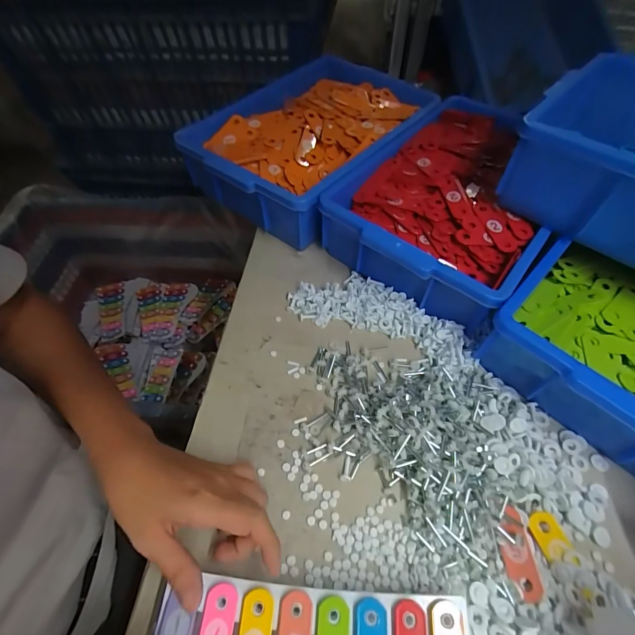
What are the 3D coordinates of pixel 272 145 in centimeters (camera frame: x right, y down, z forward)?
(-6.7, -25.4, 50.5)

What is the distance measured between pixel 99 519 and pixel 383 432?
28.3 centimetres

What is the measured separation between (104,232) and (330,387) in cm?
97.5

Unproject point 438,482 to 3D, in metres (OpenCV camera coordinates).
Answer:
(0.109, 0.149, 0.309)

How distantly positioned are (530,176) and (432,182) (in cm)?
11.7

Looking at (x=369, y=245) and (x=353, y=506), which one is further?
(x=369, y=245)

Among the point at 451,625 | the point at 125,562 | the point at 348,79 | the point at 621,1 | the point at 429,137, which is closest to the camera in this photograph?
the point at 451,625

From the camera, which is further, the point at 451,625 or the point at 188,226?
the point at 188,226

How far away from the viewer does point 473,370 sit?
388mm

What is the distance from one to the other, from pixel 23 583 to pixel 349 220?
0.430 meters

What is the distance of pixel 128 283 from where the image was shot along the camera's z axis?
1.196 meters

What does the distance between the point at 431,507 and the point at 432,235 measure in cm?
29.2

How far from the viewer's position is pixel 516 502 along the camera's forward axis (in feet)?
1.011

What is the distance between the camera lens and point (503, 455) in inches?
12.89

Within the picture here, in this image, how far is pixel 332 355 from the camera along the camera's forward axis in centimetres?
40.2

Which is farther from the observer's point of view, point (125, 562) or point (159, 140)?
point (159, 140)

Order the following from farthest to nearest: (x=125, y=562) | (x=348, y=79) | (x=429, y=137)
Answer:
(x=348, y=79)
(x=429, y=137)
(x=125, y=562)

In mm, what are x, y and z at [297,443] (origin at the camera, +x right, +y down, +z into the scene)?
(-20, 130, 351)

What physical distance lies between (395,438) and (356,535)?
9.2 centimetres

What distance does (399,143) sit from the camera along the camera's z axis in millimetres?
504

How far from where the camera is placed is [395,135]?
0.499 metres

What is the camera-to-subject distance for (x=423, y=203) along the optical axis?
1.439 ft

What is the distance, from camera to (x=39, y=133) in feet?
3.204
